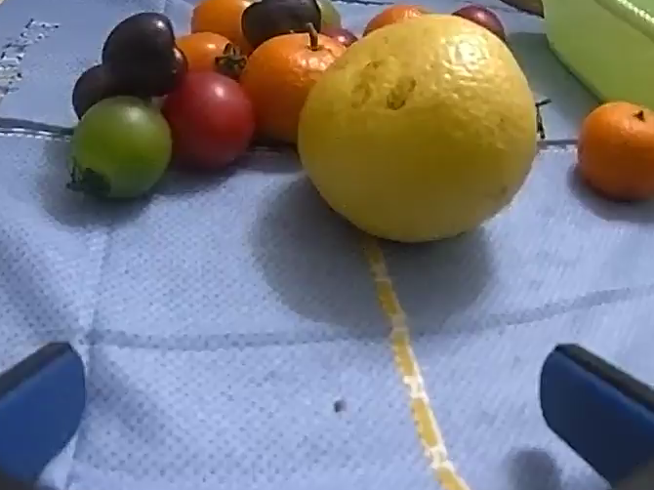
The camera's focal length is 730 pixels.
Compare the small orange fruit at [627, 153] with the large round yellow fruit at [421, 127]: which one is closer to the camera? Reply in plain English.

The large round yellow fruit is the nearer one.

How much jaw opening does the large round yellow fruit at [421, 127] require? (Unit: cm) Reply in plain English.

Roughly 6.3 centimetres.

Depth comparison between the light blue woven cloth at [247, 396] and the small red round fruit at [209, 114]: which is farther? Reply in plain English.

The small red round fruit is the more distant one.

